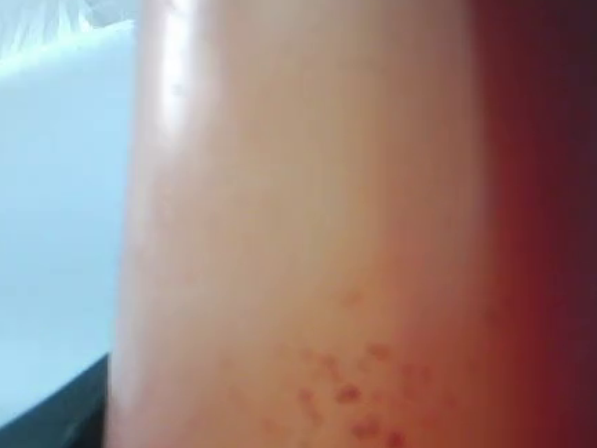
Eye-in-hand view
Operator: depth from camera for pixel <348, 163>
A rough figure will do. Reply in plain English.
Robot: Pixel <348, 163> appears at a camera distance of 6 cm.
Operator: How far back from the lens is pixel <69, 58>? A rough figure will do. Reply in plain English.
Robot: The distance from the camera to pixel <69, 58> is 54 cm.
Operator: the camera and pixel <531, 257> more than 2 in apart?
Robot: Yep.
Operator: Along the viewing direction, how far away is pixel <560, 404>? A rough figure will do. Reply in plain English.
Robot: From the viewpoint of this photo, pixel <560, 404> is 7 cm away.
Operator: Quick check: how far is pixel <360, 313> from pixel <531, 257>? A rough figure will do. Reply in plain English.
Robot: A straight line from pixel <360, 313> to pixel <531, 257> would be 2 cm long.
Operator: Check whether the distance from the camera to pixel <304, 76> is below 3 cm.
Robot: Nope.
